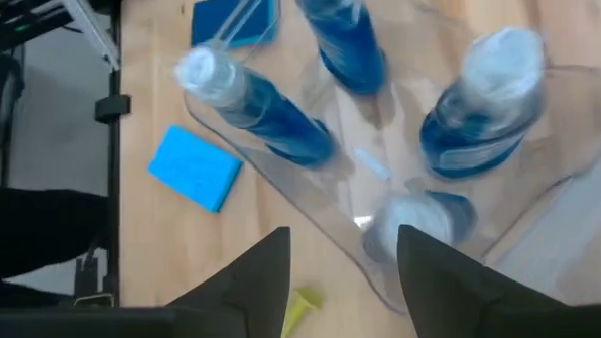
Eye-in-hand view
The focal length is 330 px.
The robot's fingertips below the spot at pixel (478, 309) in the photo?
no
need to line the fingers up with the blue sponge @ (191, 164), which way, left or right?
left
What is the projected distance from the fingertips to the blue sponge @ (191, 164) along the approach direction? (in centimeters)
25.2
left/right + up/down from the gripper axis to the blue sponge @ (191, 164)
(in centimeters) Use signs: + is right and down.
[-14.8, 5.3]
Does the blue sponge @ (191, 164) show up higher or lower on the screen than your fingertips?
higher
